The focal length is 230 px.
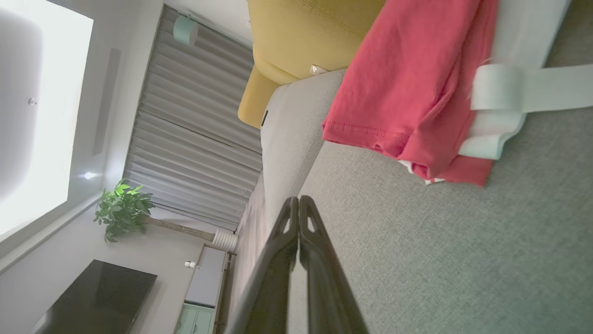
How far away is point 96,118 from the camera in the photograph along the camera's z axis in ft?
9.695

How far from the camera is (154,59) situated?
10.602 feet

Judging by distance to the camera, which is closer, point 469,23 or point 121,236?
point 469,23

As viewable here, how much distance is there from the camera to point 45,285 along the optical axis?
2.133 m

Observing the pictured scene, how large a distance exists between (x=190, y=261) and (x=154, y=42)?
10.266 ft

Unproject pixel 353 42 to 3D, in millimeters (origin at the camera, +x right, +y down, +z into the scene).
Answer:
(133, -338, 535)

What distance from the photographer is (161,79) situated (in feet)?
10.953

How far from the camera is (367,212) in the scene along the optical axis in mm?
220

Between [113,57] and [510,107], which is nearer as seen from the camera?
[510,107]

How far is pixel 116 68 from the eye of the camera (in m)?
2.981

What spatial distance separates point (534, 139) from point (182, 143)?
4162 millimetres

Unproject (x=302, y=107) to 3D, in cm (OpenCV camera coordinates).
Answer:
(2.1, -27.5, 80.4)

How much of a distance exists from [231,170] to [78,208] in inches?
86.62

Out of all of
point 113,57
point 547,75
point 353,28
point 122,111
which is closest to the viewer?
point 547,75

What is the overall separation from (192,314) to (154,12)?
3.739m

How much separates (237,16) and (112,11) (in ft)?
5.827

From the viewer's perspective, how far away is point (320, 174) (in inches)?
14.44

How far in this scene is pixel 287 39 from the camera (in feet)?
2.393

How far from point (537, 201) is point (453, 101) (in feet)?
0.239

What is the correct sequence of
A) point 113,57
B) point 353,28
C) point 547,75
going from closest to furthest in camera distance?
point 547,75, point 353,28, point 113,57

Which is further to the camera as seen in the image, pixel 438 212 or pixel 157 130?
pixel 157 130

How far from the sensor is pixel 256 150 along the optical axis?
390.0 cm

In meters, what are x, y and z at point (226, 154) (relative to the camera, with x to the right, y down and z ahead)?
(-1.195, -0.521, 3.889)
